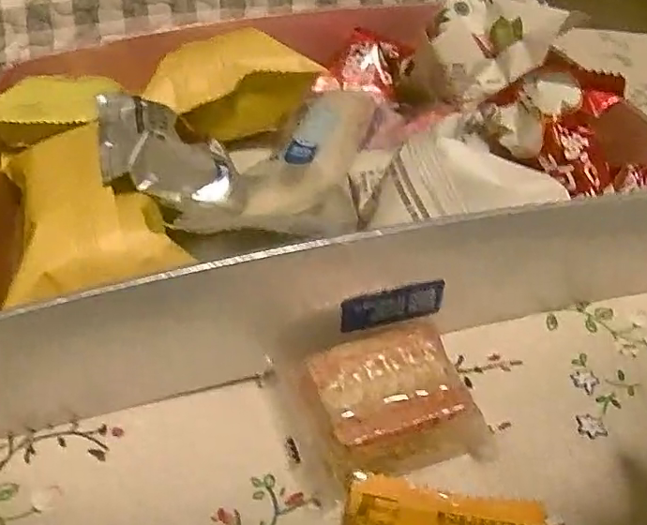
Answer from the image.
Looking at the spot at <519, 490> and the spot at <608, 157>, what sits nearer the lens is the spot at <519, 490>.
The pink snack @ <391, 390> lies at roughly 183 mm from the camera.
The image puts the spot at <200, 459> at a depth of 190 mm.
Measured from the camera, the spot at <644, 202> is 213 mm away.
Relative to the camera, the white box @ <281, 322> sits at a depth of 200 mm.
